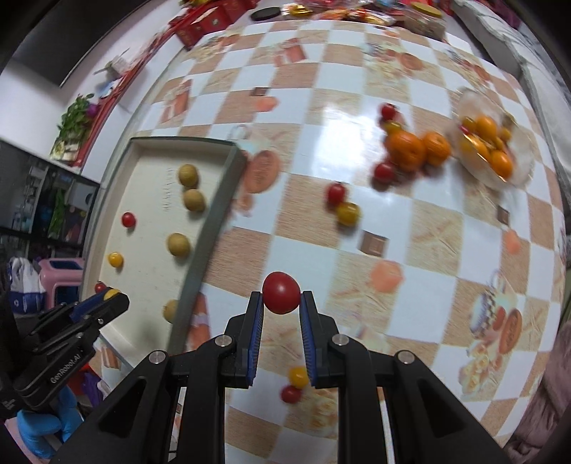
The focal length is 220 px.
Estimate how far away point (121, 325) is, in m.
0.24
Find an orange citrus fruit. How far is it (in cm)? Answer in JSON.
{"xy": [437, 147], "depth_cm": 15.4}
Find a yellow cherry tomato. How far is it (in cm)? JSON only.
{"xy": [298, 377], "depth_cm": 16.6}
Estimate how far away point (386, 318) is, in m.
0.17
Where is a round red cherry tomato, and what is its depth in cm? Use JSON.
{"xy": [335, 190], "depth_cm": 18.5}
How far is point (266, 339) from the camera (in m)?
0.20
